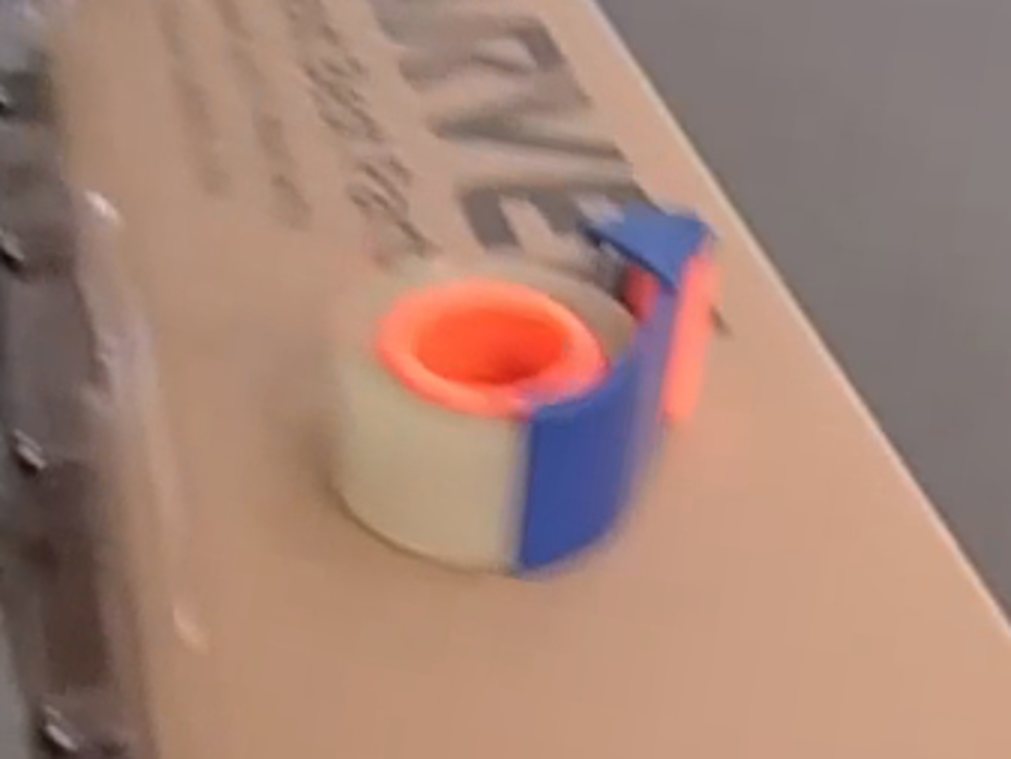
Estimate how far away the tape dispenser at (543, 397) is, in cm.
60.6
